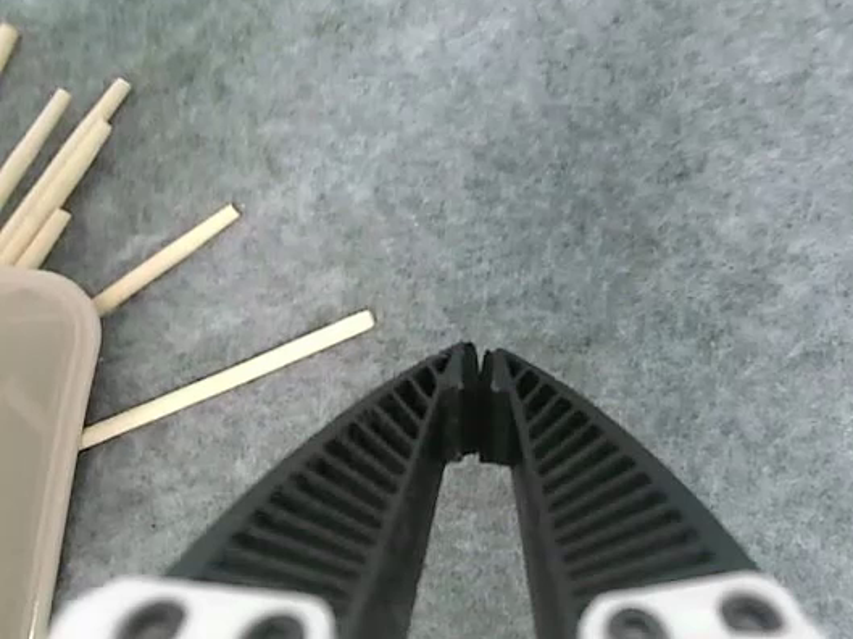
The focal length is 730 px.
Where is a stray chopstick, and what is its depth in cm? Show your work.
Pixel: (360, 323)
Edge pixels: (81, 441), (372, 318)
Size in the image = √((372 − 81)² + (441 − 318)²) = 316 px
Physical size ≈ 9.0 cm
Depth = focal length × physical size ÷ size in the image = 730 × 9.0 ÷ 316 = 20.8 cm
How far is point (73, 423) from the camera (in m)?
0.202
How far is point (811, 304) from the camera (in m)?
0.194
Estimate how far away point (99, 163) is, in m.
0.218
